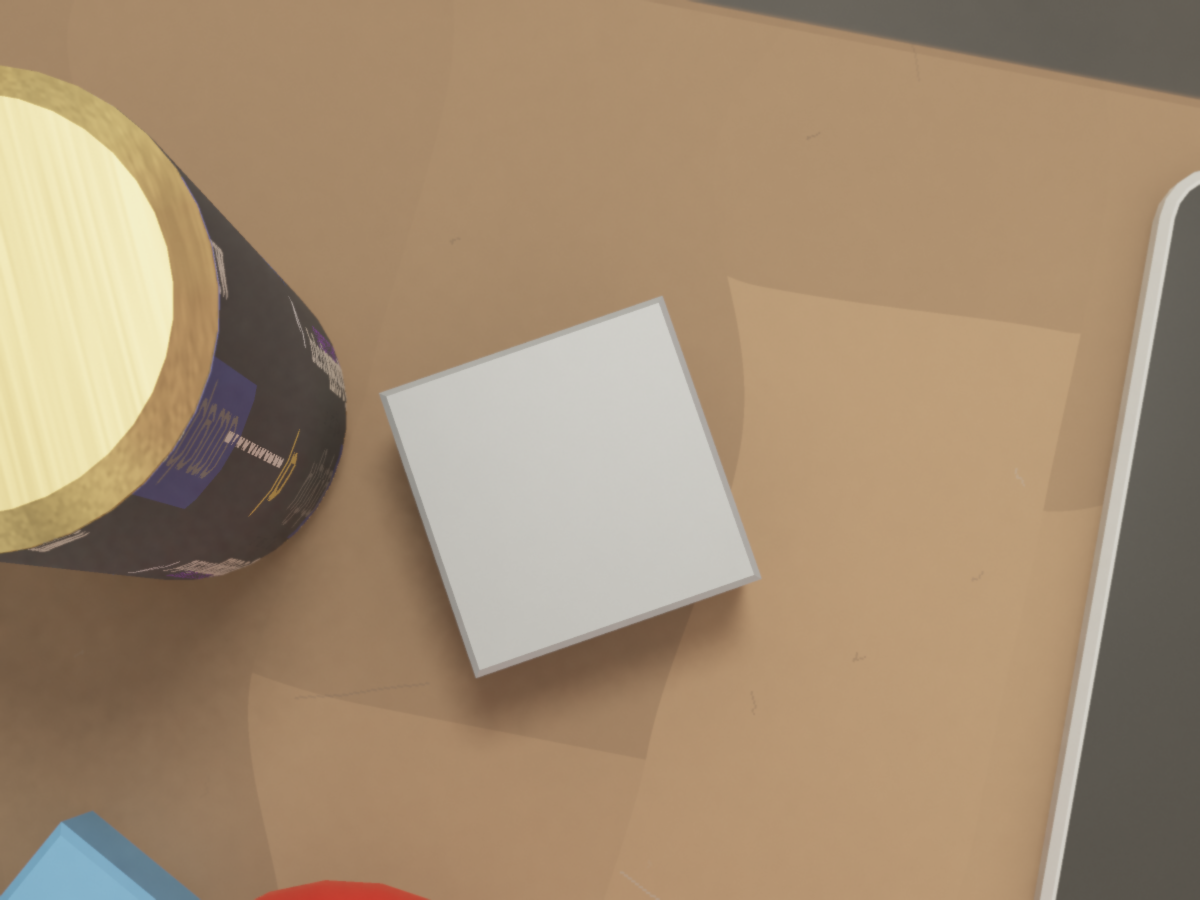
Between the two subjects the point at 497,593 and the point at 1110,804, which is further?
the point at 1110,804

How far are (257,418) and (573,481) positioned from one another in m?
0.062

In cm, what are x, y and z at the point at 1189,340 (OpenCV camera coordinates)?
(9.4, -1.7, 37.2)

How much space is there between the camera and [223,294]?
0.834 feet

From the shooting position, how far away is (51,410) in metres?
0.245

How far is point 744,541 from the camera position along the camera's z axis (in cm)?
33.5

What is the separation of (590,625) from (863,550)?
2.47 inches

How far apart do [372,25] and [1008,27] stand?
69.9 cm

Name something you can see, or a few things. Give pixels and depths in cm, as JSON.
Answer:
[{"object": "can", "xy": [144, 358], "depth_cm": 24.6}]

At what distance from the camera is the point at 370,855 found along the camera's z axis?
0.375 meters

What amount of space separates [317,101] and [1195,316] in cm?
14.6

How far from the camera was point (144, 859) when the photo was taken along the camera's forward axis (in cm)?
37.0

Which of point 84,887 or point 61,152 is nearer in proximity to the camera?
point 61,152

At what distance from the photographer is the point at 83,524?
0.248 m

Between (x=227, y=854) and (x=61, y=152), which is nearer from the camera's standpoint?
(x=61, y=152)

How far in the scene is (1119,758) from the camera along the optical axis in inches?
14.46

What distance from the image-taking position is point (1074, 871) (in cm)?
36.6

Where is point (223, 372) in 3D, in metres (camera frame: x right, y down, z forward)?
(-0.041, -0.009, 0.258)
